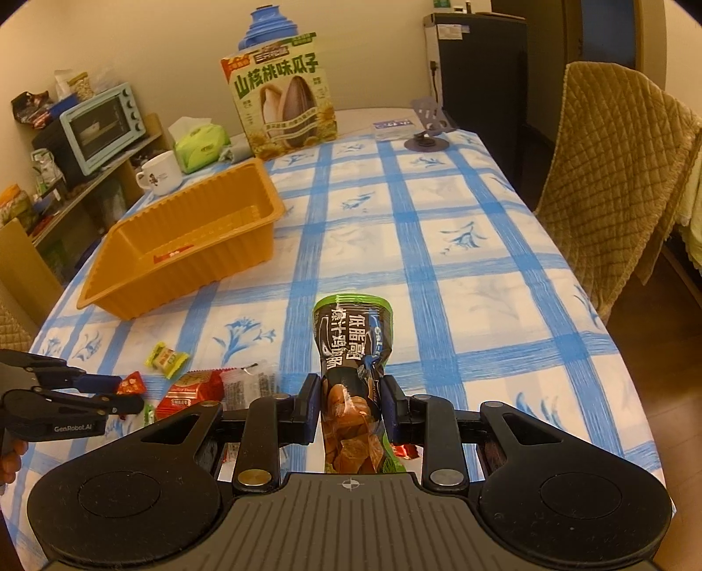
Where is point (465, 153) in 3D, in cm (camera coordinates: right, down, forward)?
(20.5, -26.5, 51.5)

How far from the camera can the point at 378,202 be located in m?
0.429

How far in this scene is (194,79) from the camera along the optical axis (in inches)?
41.53

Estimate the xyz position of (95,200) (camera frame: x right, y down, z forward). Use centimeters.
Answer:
(-116.3, -46.9, 111.3)

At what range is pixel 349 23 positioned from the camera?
90.0 centimetres

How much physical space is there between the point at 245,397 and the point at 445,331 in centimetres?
17.0

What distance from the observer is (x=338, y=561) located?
0.123 feet

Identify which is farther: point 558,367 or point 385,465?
point 558,367

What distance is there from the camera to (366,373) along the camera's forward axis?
0.452 ft

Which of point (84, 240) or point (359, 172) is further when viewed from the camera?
point (84, 240)

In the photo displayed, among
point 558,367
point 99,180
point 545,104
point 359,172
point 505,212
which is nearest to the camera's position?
point 558,367

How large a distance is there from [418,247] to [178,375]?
0.281 metres

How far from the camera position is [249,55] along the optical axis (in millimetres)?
462

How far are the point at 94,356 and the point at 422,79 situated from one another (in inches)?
53.07

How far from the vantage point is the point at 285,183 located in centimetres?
52.8

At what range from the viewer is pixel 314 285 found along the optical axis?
13.14 inches

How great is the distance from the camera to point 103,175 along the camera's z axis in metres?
0.896

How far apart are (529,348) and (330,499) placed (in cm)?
24.3

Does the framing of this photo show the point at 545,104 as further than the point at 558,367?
Yes

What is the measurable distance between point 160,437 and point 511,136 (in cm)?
116.8

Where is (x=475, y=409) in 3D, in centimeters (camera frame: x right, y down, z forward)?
(9.0, 7.6, 21.7)

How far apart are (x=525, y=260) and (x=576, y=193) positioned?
0.605 m

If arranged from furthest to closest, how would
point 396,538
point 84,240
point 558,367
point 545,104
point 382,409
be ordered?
1. point 545,104
2. point 84,240
3. point 558,367
4. point 382,409
5. point 396,538
